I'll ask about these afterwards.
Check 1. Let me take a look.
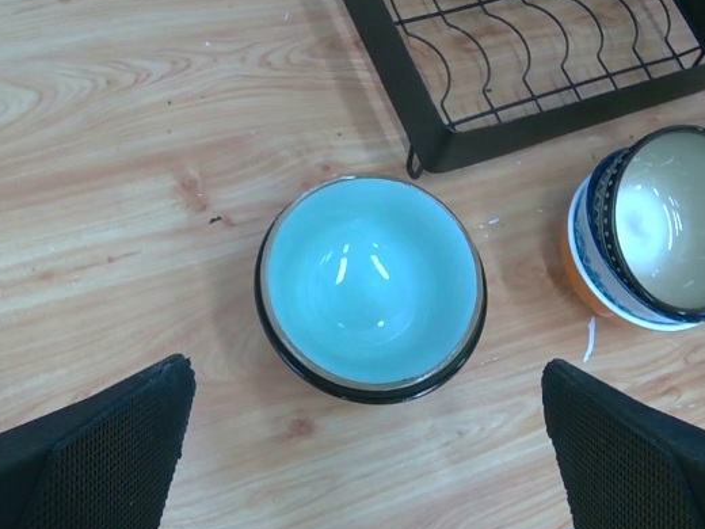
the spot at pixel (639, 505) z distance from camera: 92 millimetres.
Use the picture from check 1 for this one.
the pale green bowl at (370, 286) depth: 347 millimetres.
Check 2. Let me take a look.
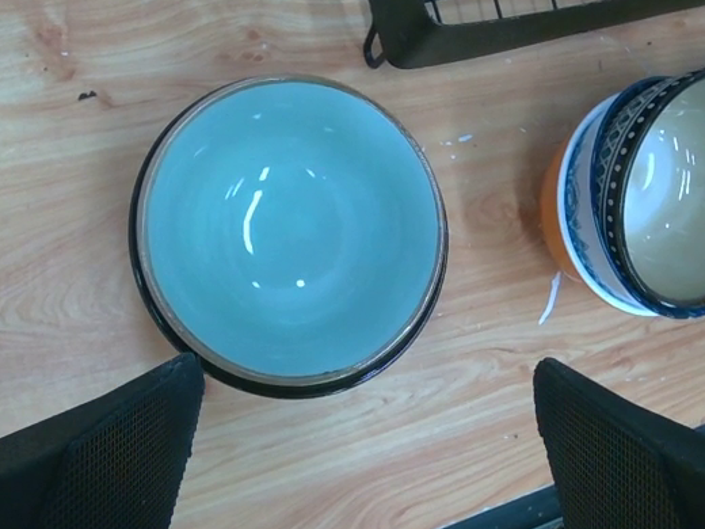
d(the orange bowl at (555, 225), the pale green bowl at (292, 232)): 130 millimetres.
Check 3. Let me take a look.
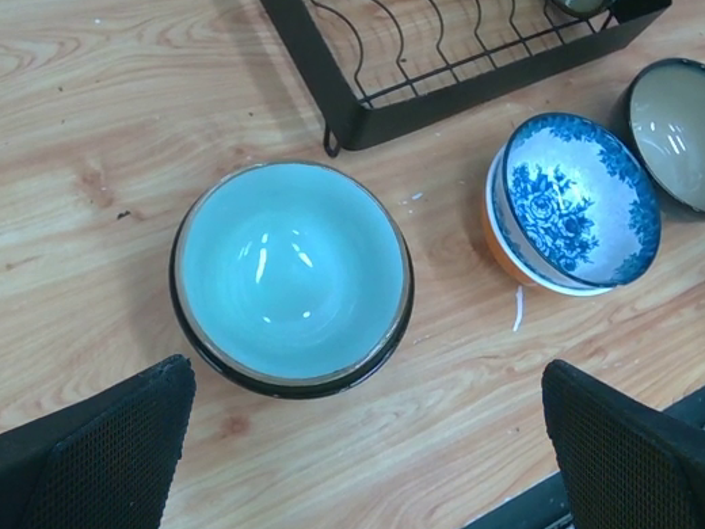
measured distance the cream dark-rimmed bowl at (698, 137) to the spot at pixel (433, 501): 341 millimetres.
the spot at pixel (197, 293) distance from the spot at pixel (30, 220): 130 millimetres.
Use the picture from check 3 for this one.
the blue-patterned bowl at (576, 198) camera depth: 411 millimetres.
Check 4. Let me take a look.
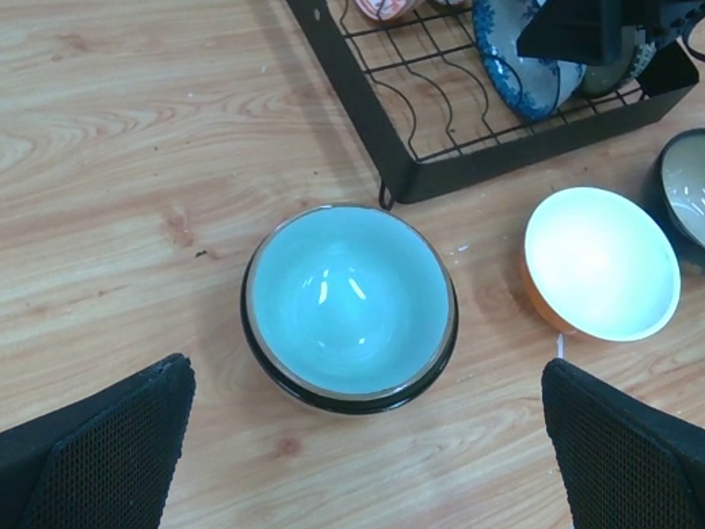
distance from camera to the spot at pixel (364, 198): 454 millimetres.
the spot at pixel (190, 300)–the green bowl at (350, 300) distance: 110 millimetres.
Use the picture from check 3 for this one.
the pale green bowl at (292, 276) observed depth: 337 millimetres.
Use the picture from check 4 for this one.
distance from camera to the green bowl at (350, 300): 375 millimetres.
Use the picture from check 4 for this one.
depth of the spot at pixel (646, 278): 419 millimetres.
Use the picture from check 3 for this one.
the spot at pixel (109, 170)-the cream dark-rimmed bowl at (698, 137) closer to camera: The spot at pixel (109, 170).
